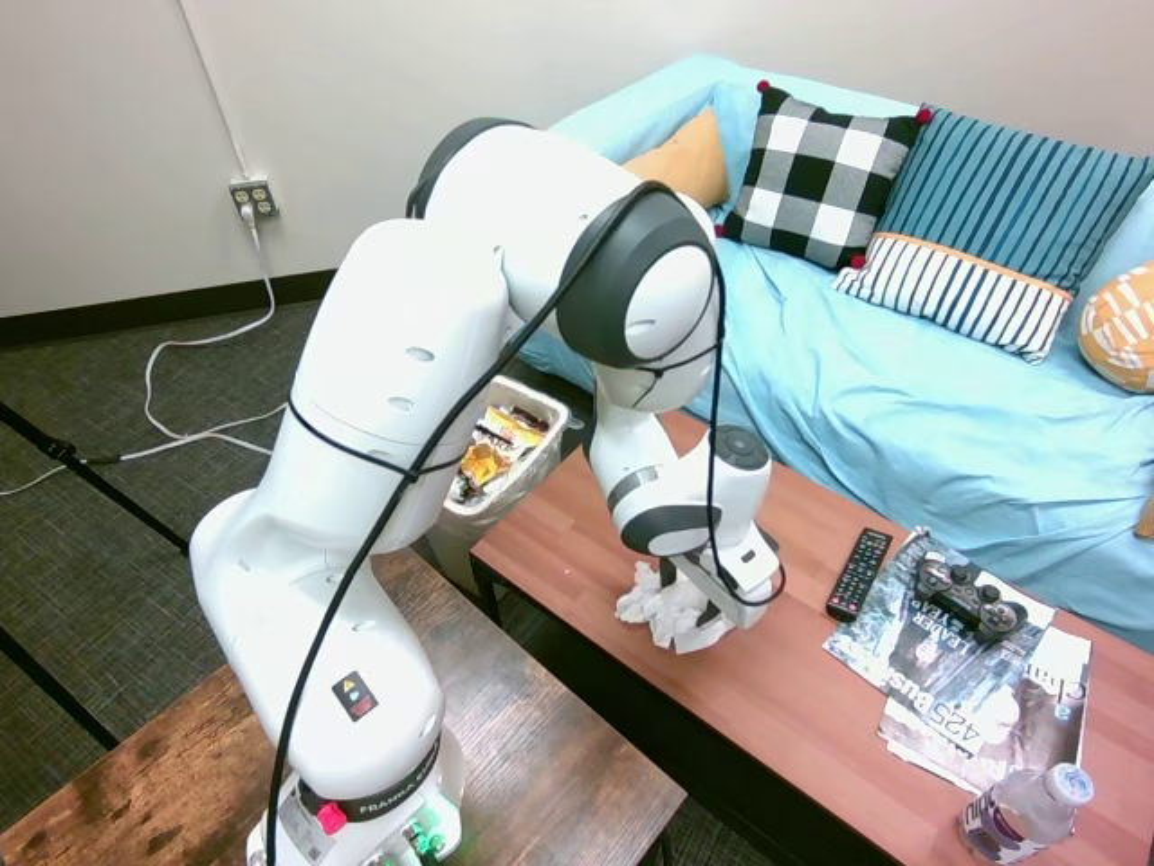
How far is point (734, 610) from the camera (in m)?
0.865
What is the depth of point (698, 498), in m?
0.728
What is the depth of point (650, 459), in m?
0.759
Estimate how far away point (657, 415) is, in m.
0.588
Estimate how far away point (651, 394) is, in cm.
56.2
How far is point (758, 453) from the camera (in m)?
0.734
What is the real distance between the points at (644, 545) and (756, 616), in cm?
21.5
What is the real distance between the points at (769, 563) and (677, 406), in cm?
33.6
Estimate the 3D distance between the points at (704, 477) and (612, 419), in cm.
11.4
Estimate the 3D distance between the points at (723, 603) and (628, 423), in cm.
28.0
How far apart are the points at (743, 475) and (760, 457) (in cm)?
2.6
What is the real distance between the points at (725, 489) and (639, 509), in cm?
9.3
